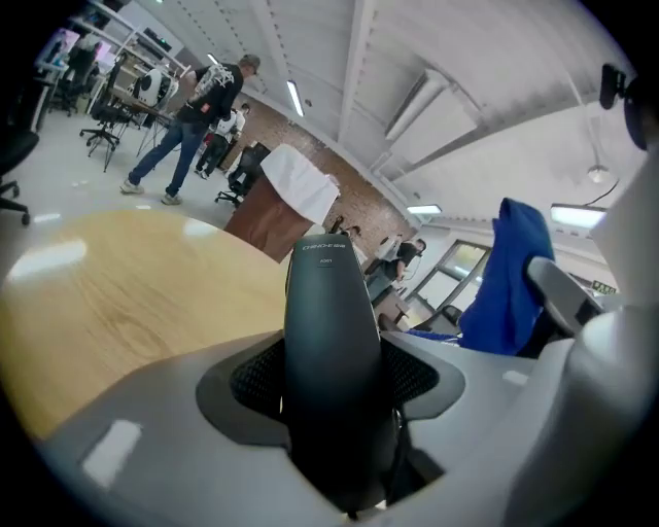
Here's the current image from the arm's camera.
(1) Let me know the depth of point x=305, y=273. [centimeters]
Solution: About 11.1 centimeters.
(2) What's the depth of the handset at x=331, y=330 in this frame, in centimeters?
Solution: The camera is 9.2 centimeters from the handset at x=331, y=330.
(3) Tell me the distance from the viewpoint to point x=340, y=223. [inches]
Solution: The camera is 128.5 inches from point x=340, y=223.
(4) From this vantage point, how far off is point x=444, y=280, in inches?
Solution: Point x=444, y=280 sits about 109.2 inches away.
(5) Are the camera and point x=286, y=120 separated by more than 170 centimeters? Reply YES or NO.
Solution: YES
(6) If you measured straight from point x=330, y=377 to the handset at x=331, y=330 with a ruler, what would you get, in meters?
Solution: Estimated: 0.028 meters.
